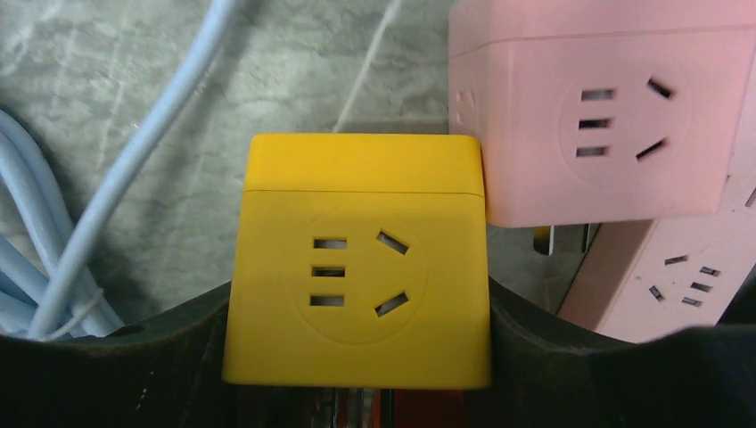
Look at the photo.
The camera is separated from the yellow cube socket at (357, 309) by 8.9 cm.
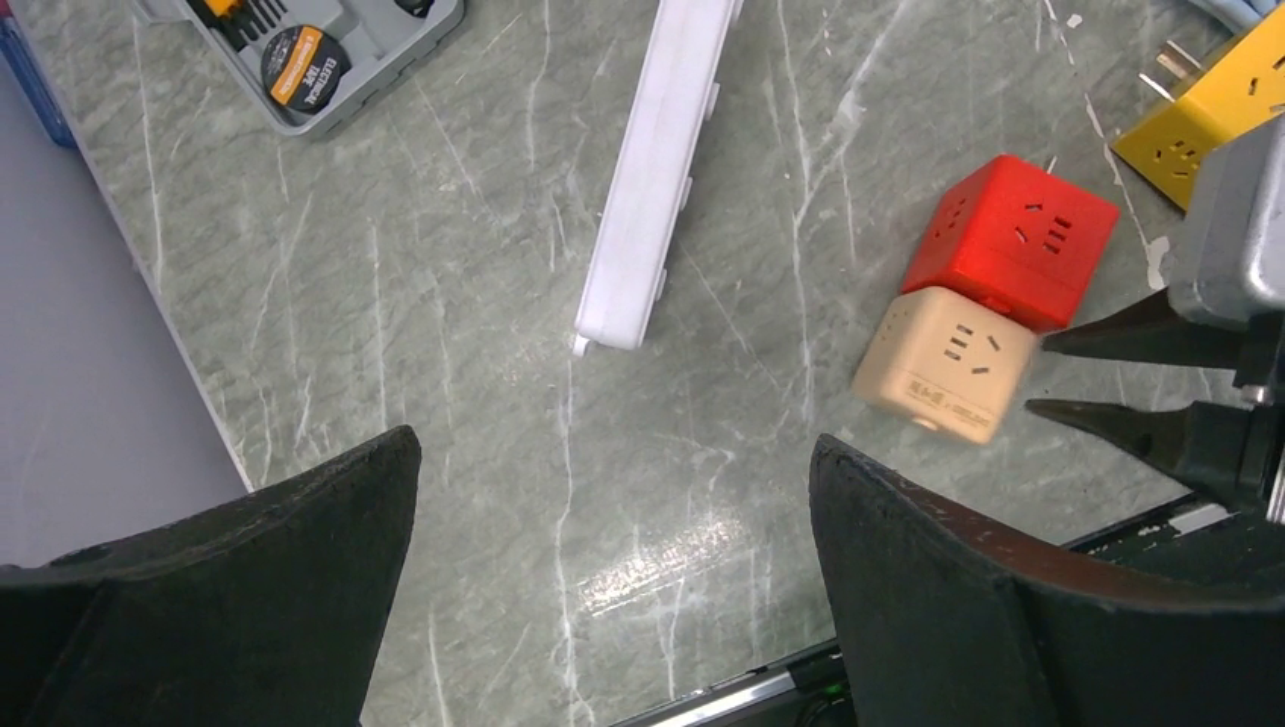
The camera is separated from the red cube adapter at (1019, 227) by 28.1 cm.
